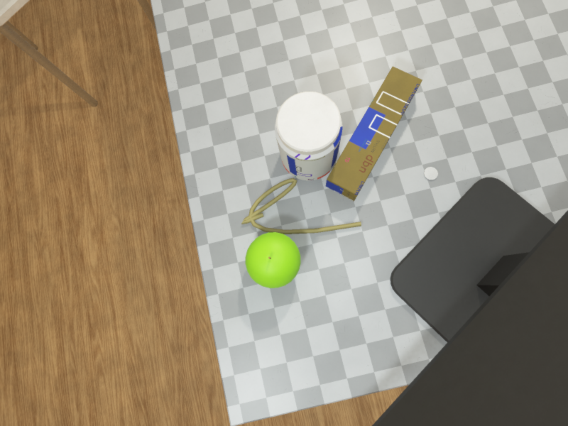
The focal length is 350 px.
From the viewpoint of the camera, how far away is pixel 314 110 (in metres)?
0.425

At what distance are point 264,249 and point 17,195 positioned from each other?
4.285 feet

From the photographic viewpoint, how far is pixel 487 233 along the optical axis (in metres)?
0.486

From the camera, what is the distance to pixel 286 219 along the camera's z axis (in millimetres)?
522

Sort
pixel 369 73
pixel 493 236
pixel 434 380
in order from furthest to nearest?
pixel 369 73 > pixel 493 236 > pixel 434 380

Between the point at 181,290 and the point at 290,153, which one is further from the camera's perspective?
the point at 181,290

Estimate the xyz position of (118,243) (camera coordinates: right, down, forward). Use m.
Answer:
(-0.585, 0.107, 1.250)

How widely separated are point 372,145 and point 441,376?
0.296 metres

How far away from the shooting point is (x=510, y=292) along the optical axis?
0.356 m

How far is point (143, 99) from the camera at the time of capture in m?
1.354

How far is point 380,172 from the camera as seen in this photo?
1.720 ft

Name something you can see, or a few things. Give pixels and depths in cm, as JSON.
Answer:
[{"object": "coin", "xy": [430, 173], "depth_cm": 51.6}, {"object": "jar", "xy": [308, 135], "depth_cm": 41.9}, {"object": "box", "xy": [373, 133], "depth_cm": 49.6}]

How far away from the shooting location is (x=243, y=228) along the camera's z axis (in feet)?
1.719

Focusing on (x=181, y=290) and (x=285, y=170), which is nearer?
(x=285, y=170)

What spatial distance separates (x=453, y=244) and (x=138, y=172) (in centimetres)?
113.4

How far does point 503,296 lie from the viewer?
1.190ft

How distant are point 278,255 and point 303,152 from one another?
0.430 feet

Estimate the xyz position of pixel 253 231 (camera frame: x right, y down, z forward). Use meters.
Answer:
(-0.045, 0.028, 0.522)
